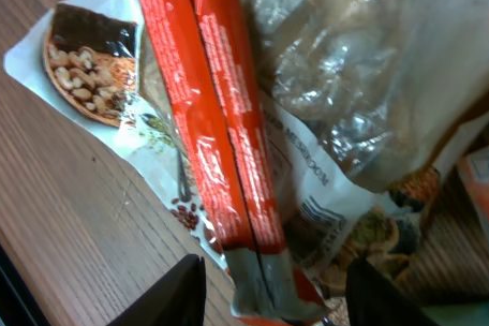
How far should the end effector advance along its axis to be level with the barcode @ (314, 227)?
approximately 6mm
